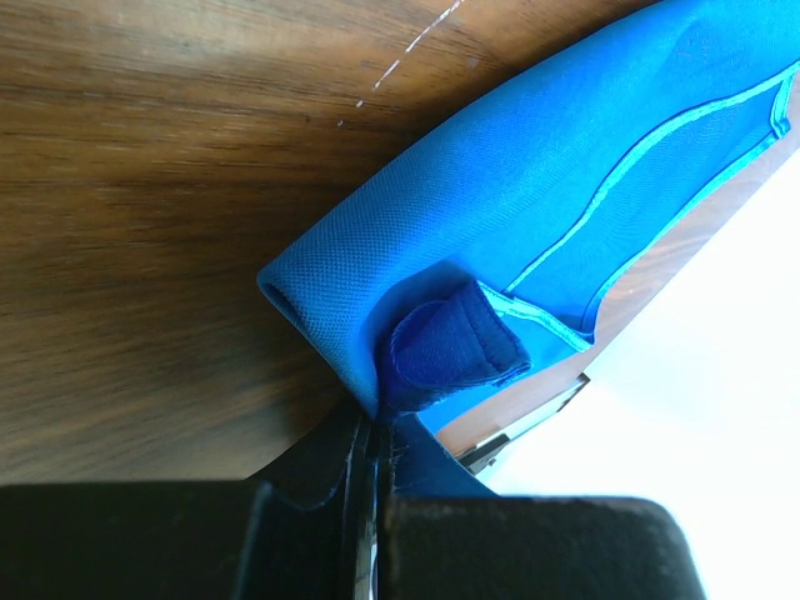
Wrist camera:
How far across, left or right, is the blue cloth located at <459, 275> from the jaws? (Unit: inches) 0.9 right
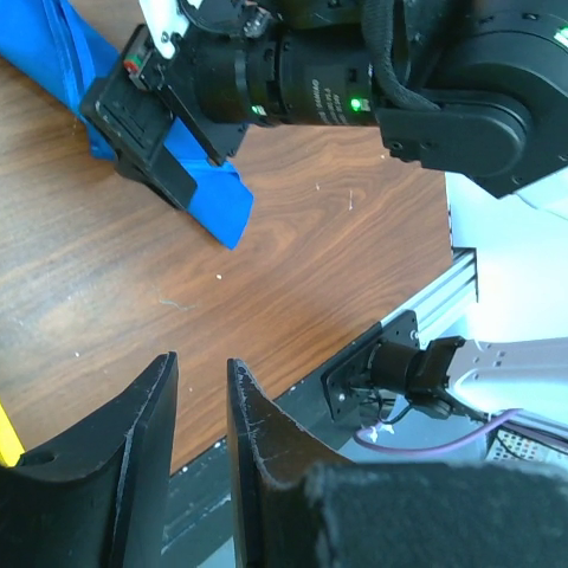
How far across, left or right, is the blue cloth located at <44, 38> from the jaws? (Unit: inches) 4.3 left
